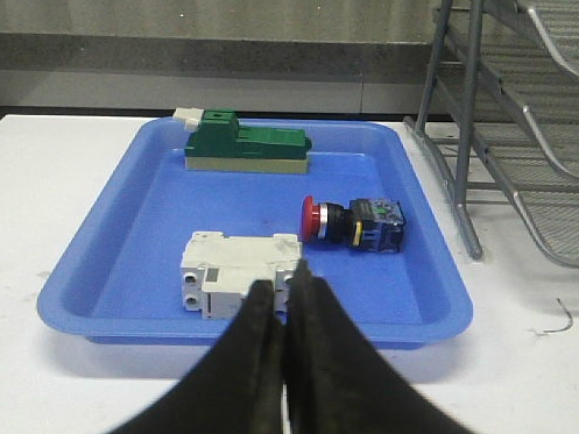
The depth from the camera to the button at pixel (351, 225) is 0.436m.
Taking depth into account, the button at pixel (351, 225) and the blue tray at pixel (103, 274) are 0.183m apart.
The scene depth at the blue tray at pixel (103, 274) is 0.401m.
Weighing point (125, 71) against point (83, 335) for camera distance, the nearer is point (83, 335).
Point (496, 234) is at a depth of 0.478m.
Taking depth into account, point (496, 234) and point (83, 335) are 0.330m apart.
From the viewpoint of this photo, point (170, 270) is 0.417m away.
